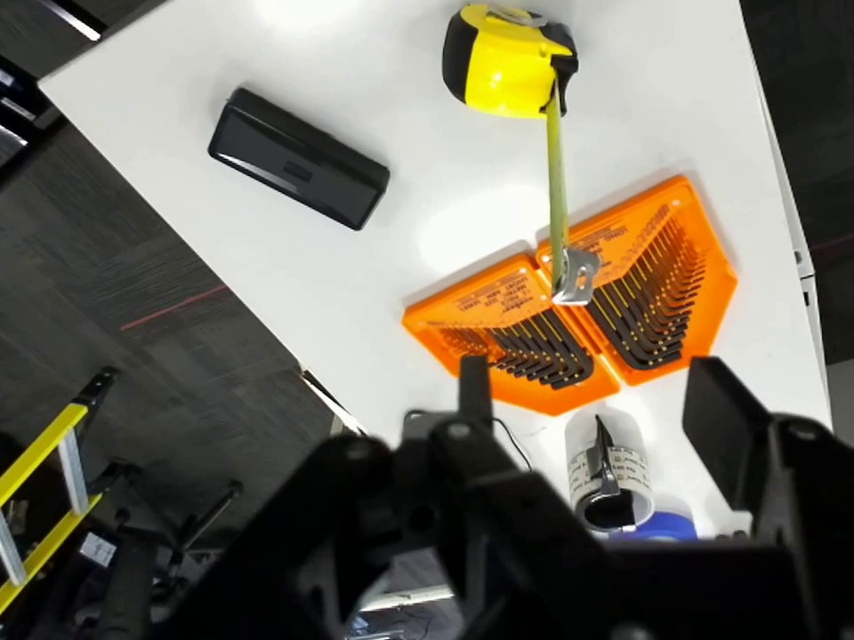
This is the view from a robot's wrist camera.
Question: distance camera the white label roll near 609,470
Reply in plain English.
Answer: Depth: 0.619 meters.

Question: Is the black box near 297,159 more than 0.02 meters in width? Yes or no?
Answer: Yes

Question: How far away does the black box near 297,159 sit from the point where this was shot? Reply in plain English.
Answer: It's roughly 0.465 meters from the lens.

Question: real length of the black box near 297,159? Reply in plain English.
Answer: I'd say 0.121 meters.

Question: Measure how far the white label roll near 609,470 and the black box near 297,159 are from each other. Reply in plain English.
Answer: Just about 0.394 meters.

